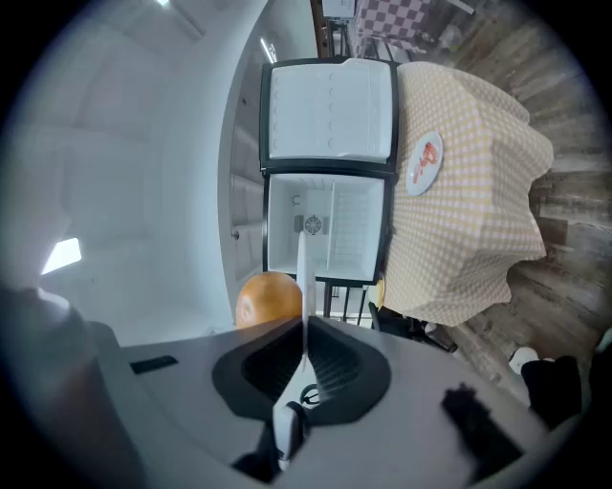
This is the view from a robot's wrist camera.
Say how far the bun at pixel x=269, y=296 is from the surface at x=257, y=215.
A: 609.8 cm
B: 435.2 cm
-> B
Which is nearest the camera out of the bun at pixel x=269, y=296 and the surface at x=251, y=172?
A: the bun at pixel x=269, y=296
B: the surface at x=251, y=172
-> A
How much farther from the camera is the surface at x=257, y=215 than the surface at x=285, y=278?
A: 91.1 cm
B: 400.7 cm
C: 191.1 cm
-> B
Give an estimate of the distance between the surface at x=275, y=118 and the surface at x=276, y=313.
A: 56.2 cm
B: 10.2 cm
C: 31.8 cm
D: 18.0 cm
-> A
